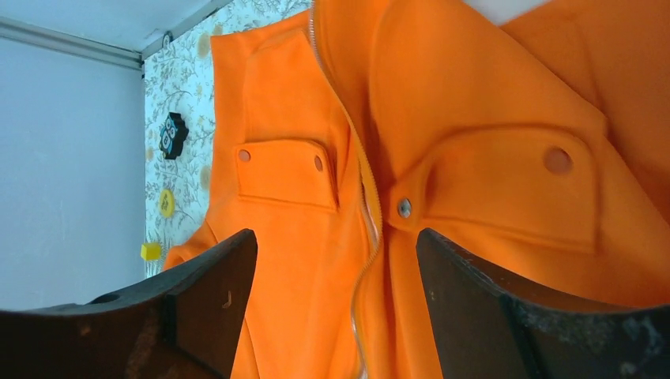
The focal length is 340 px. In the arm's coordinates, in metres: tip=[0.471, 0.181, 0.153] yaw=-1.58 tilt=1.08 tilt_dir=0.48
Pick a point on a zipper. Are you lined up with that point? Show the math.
Zipper: pixel (373, 230)
Going straight down, the gripper lands at: (456, 220)
Error right in the picture ≈ -0.063 m
Error up in the picture ≈ -0.010 m
Picture right, in the arm's axes = (cos(yaw), sin(yaw)) = (cos(-1.58), sin(-1.58)) = (-0.009, -1.000)
Picture up, in the arm's axes = (-sin(yaw), cos(yaw)) = (1.000, -0.009)
Move = error right · picture right + error up · picture up = -0.063 · (-0.009, -1.000) + (-0.010) · (1.000, -0.009) = (-0.009, 0.063) m
Target = tip + move = (0.471, 0.181) + (-0.009, 0.063) = (0.462, 0.244) m
Length of the move = √((-0.009)² + 0.063²) = 0.064 m
Lined up (within 0.02 m)? 0.064 ≥ 0.02, so no
